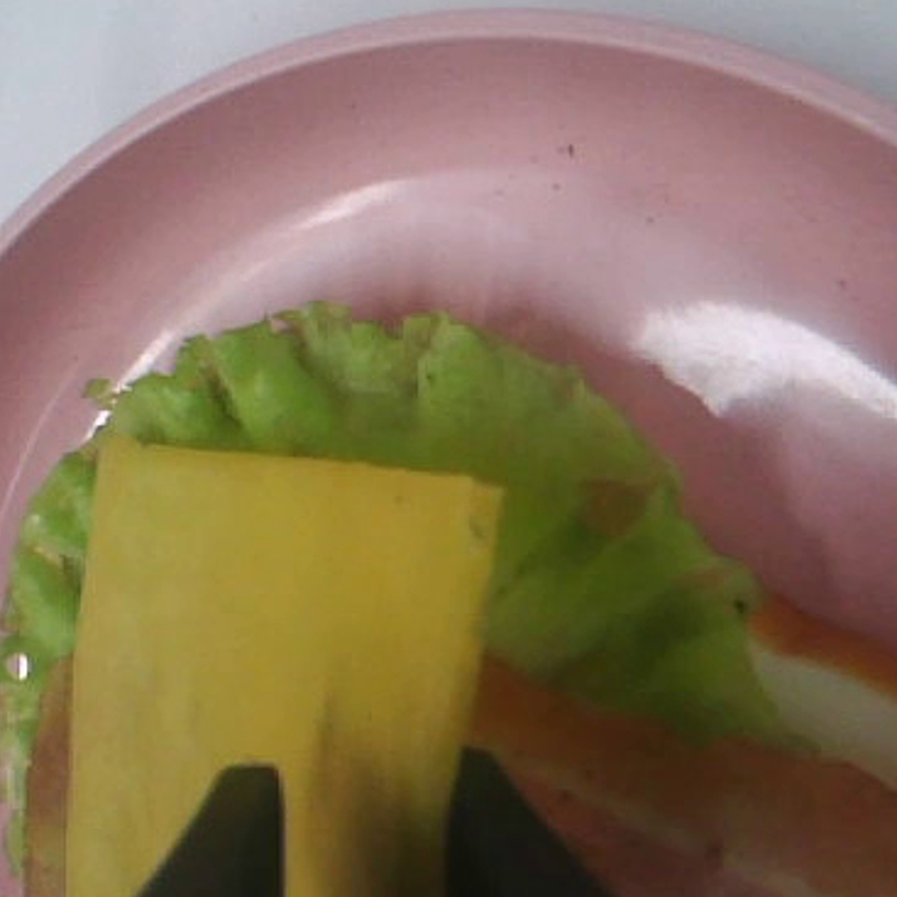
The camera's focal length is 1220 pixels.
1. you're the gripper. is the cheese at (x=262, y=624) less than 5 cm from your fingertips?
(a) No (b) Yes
b
